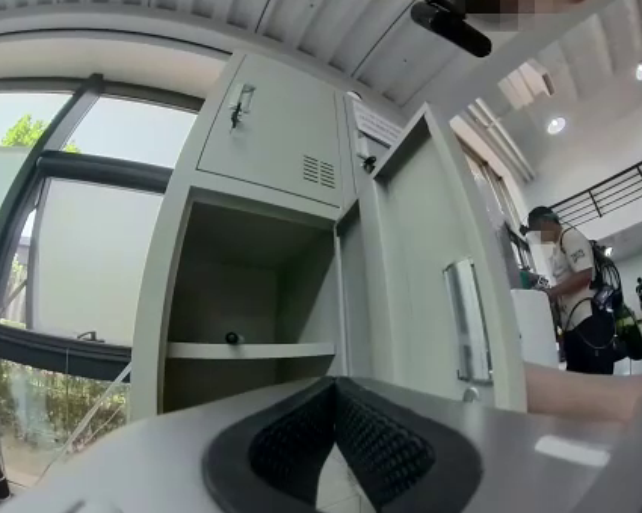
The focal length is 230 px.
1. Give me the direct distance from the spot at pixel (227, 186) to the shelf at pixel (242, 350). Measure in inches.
9.4 in
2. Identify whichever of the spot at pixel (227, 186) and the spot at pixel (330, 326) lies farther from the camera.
the spot at pixel (330, 326)
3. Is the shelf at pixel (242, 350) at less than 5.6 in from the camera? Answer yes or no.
no
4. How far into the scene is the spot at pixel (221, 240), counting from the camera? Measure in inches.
18.5 in
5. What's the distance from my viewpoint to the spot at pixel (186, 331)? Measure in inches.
21.8 in
